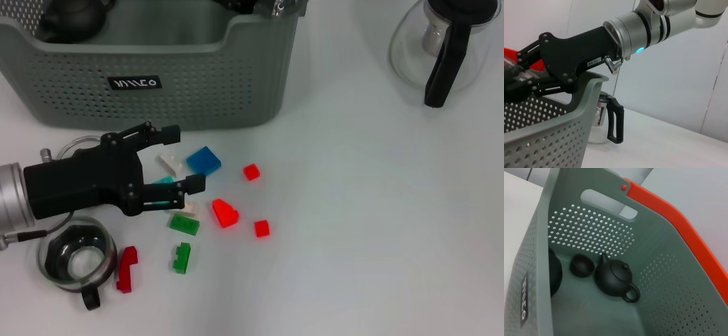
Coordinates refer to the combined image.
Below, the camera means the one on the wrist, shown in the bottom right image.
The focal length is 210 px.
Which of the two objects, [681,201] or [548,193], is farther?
[681,201]

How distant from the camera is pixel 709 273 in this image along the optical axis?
329 mm

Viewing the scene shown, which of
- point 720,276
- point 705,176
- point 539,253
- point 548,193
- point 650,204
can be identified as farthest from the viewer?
point 705,176

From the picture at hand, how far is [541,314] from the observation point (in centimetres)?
14.6

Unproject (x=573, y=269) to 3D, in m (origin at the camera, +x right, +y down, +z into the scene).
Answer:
(-0.083, 0.031, 0.400)

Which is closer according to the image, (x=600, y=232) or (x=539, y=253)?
(x=539, y=253)

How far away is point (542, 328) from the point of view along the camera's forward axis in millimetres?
140

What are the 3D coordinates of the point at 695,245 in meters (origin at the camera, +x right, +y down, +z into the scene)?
(0.130, -0.014, 0.358)

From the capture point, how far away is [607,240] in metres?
0.419

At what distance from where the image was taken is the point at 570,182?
303 mm

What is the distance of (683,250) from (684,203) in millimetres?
160

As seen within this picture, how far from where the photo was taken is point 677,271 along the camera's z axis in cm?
37.3

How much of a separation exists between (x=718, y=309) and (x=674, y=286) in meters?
0.084

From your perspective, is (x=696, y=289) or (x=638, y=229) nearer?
(x=696, y=289)

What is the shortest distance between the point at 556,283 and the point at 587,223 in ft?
0.385

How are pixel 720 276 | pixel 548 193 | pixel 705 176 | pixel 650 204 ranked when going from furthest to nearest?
1. pixel 705 176
2. pixel 650 204
3. pixel 720 276
4. pixel 548 193

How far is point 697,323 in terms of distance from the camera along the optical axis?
325 millimetres

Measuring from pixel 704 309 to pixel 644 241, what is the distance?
0.552 ft

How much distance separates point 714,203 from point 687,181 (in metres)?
0.102

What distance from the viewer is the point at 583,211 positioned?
0.353 metres

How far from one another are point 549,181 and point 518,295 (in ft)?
0.408

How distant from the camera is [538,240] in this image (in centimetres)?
19.1

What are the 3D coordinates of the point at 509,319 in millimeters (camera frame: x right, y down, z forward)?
(-118, 72, 231)
